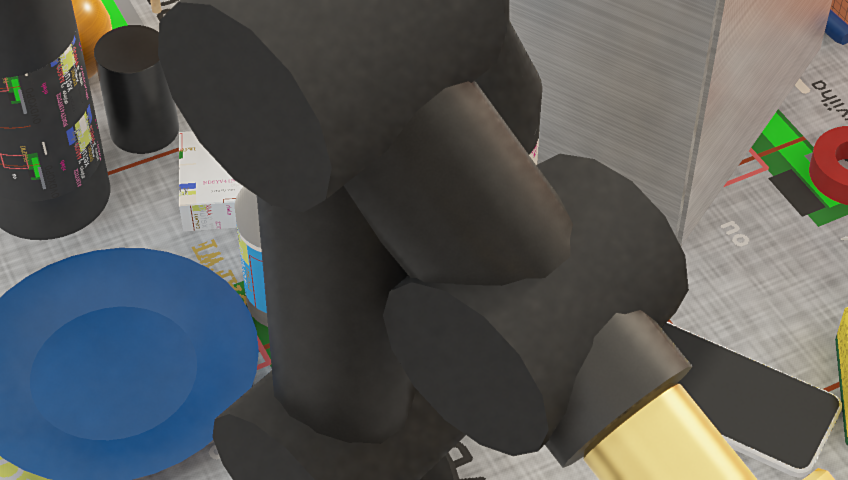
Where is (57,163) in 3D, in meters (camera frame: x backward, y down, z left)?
(-1.100, -0.051, 0.246)

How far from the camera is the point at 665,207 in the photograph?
1.12 meters

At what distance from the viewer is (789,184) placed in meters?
1.19

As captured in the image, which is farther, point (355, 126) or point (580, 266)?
point (580, 266)

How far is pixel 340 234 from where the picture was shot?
73.6cm

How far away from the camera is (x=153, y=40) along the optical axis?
116.6 cm

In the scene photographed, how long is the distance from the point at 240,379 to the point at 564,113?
11.13 inches

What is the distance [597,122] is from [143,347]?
0.34m

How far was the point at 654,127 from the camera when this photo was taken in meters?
1.07

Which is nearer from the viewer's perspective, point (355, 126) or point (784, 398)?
point (355, 126)

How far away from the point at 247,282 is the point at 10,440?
181mm

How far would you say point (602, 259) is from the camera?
75.4 centimetres

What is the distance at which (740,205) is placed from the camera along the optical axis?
1171mm

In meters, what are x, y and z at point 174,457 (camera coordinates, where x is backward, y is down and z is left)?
(-1.009, 0.134, 0.154)

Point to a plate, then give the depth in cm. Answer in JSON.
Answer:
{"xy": [119, 363], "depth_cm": 107.2}

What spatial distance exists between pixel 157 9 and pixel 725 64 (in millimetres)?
489

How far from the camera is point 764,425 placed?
3.397ft

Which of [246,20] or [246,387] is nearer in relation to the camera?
[246,20]
